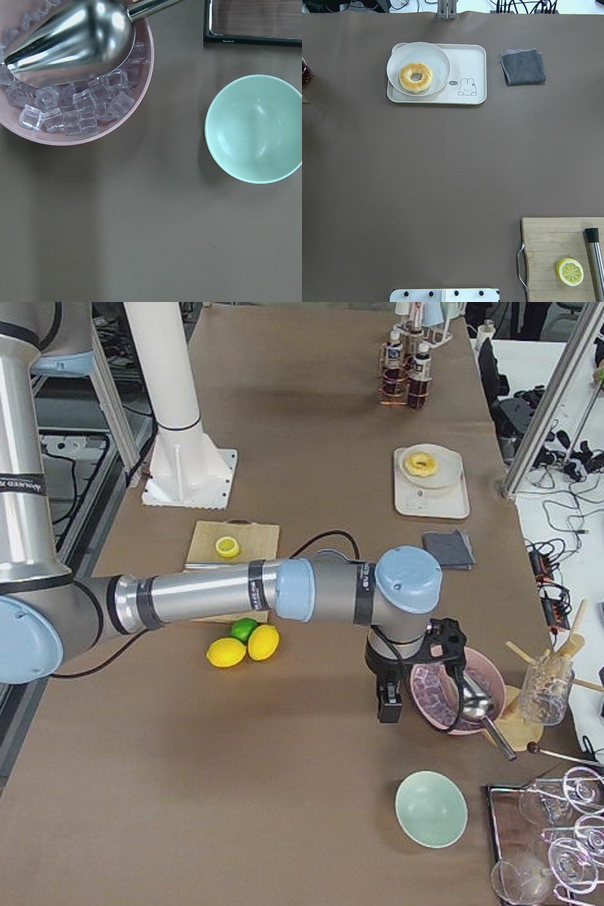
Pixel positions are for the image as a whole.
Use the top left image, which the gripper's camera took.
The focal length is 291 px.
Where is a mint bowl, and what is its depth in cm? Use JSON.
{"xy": [259, 130], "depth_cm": 39.9}
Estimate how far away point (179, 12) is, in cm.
41.4
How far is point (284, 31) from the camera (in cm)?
41.0
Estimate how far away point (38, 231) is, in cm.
40.0
